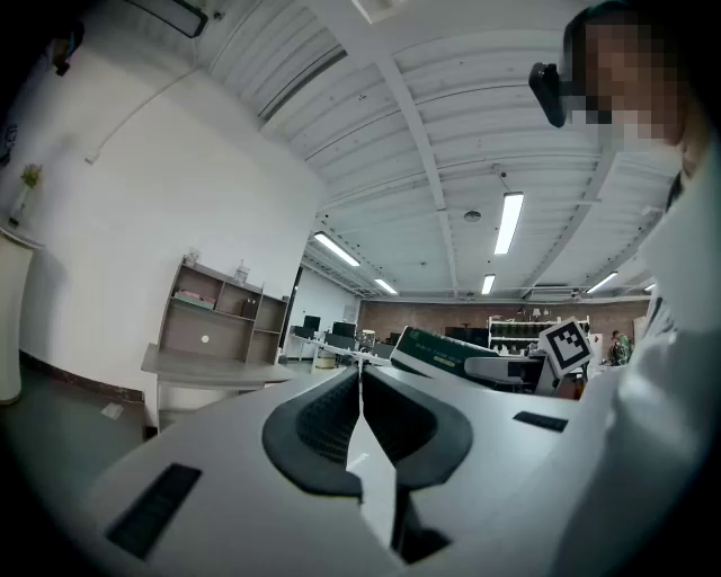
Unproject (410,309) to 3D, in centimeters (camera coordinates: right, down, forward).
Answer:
(168.7, 77.8, 538.9)

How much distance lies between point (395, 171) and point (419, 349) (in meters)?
2.089

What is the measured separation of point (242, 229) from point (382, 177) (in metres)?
1.640

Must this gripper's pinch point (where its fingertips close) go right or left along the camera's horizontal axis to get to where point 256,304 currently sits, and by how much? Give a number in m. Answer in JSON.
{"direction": "left", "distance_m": 0.789}

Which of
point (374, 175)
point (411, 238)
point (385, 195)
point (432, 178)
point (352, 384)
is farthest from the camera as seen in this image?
point (411, 238)

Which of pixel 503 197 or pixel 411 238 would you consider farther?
pixel 411 238

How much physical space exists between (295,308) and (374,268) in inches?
96.59

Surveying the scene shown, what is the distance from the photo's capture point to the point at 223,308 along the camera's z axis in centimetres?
107.1

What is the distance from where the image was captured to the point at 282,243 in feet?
4.975

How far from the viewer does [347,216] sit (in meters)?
2.700

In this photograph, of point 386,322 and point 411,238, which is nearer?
point 411,238

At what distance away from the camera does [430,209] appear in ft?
7.213

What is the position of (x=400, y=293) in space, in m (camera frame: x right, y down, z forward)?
(1.347, 0.259, 5.421)

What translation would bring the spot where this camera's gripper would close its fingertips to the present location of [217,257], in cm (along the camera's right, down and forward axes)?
(-104.3, -26.0, 91.9)

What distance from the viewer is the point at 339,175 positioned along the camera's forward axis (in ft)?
6.257

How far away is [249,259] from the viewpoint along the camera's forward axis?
1247 millimetres

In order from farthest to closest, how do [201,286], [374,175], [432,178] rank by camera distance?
1. [374,175]
2. [432,178]
3. [201,286]

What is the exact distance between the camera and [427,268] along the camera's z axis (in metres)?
3.962

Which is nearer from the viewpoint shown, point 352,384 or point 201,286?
point 352,384

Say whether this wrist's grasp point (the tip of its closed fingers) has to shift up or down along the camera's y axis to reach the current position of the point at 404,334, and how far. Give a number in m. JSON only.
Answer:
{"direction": "down", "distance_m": 0.030}

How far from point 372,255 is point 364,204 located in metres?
1.590

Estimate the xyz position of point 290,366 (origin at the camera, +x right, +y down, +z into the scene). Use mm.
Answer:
(-1738, 2053, 3877)

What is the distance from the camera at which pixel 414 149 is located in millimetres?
1419

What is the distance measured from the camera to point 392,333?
517.1 cm

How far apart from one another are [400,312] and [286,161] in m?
4.992

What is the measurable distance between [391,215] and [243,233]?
204.8 cm

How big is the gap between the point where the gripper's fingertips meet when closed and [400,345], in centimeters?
18.2
